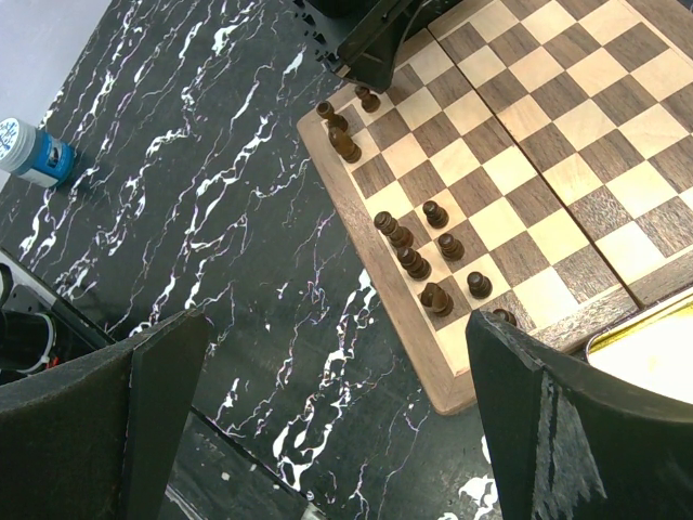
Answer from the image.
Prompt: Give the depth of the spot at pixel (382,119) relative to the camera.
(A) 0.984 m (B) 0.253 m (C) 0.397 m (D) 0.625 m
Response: (C) 0.397 m

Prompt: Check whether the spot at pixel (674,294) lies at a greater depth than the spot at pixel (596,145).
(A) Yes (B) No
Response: (B) No

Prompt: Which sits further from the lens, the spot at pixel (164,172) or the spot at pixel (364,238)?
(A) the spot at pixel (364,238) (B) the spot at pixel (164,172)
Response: (B) the spot at pixel (164,172)

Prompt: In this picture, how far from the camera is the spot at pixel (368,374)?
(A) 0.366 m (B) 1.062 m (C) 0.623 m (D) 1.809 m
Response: (A) 0.366 m

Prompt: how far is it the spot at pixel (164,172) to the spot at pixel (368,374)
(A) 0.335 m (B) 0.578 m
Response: (A) 0.335 m

